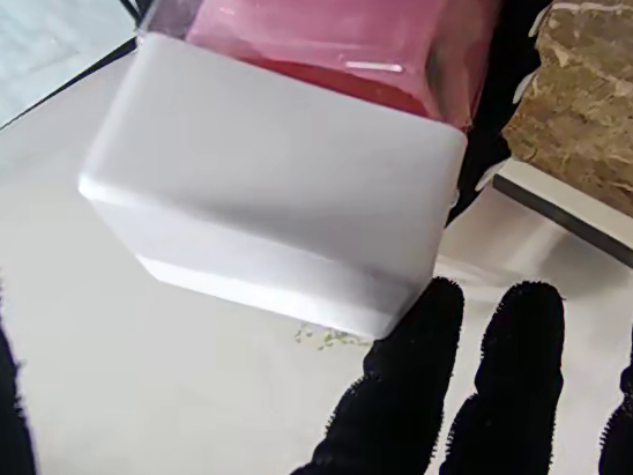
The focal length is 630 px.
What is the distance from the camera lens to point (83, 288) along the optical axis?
0.83 m

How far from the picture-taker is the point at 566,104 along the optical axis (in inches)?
19.11

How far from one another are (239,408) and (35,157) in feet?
1.87

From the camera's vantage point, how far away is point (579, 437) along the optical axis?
1.778 feet

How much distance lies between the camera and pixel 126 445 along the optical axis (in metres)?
0.68

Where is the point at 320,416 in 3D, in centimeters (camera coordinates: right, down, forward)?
(0.7, 17.7, 63.0)

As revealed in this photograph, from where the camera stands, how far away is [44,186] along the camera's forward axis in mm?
971

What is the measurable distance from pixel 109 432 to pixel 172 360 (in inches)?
3.76

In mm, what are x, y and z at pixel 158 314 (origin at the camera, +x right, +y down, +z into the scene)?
(-179, 90, 771)

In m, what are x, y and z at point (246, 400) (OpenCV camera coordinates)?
(-0.068, 0.168, 0.667)

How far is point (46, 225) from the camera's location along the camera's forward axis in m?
0.92

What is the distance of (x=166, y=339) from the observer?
747 mm

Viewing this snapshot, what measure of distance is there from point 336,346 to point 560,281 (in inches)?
9.60

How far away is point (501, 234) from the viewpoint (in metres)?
0.68

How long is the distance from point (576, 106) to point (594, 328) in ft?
0.76

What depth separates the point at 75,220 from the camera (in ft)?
2.98
